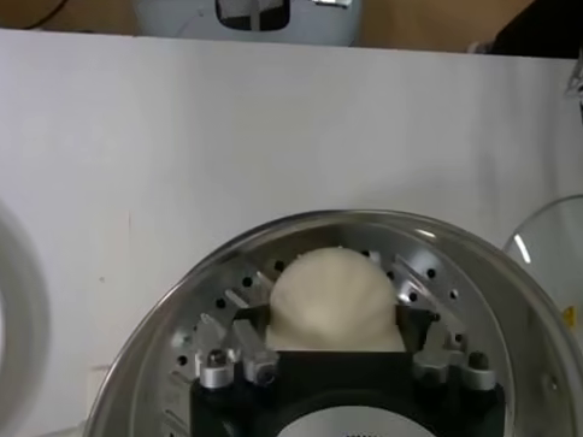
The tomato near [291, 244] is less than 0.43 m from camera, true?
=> tomato not found
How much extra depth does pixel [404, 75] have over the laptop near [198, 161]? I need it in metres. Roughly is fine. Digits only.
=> laptop not visible
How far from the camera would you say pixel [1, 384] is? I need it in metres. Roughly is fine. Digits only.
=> 0.39
